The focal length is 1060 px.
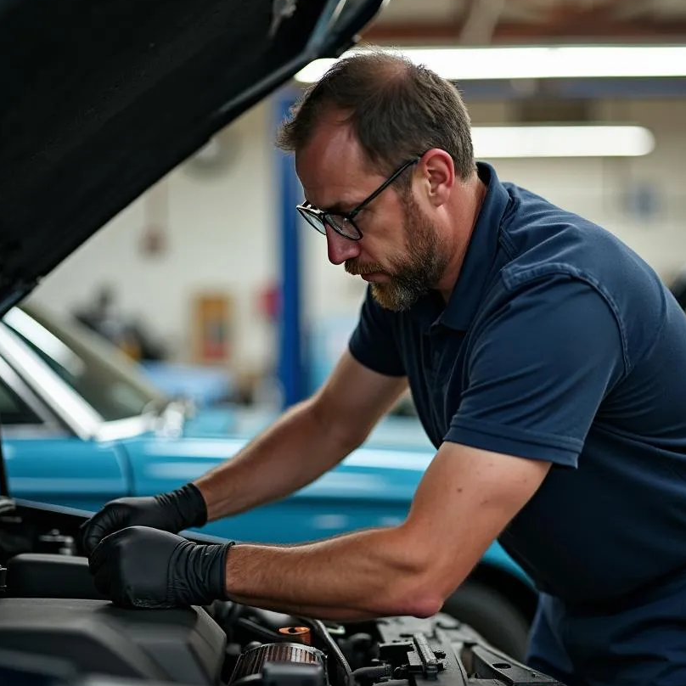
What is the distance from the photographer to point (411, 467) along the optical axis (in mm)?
3078

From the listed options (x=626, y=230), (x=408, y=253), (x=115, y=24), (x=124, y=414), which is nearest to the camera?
(x=115, y=24)

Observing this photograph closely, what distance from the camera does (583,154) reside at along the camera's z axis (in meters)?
12.8

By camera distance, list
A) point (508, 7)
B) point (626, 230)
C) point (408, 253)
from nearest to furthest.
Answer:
1. point (408, 253)
2. point (508, 7)
3. point (626, 230)

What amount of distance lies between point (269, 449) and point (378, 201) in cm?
74

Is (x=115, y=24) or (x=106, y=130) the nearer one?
(x=115, y=24)

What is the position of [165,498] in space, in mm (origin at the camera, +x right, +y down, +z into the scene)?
(-333, 292, 1997)

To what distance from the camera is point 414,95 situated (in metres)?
1.67

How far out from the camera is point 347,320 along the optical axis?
9839 mm

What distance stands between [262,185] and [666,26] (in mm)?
5635

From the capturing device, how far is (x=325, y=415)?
2240mm

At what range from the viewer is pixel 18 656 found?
1161 mm

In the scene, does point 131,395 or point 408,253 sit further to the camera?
point 131,395

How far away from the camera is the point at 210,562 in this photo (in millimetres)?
1545

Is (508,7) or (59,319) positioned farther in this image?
(508,7)

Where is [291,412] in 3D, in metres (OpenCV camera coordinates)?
(-0.11, 0.15, 2.28)

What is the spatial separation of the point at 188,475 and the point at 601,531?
158 cm

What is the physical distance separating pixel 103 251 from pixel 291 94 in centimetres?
924

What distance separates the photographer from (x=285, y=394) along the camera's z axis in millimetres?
5684

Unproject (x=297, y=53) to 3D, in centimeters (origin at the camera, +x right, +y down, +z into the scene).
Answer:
(-8, -51, 187)

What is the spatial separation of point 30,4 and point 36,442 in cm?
206

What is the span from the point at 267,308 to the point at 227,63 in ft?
40.2

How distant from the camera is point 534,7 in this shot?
460 inches
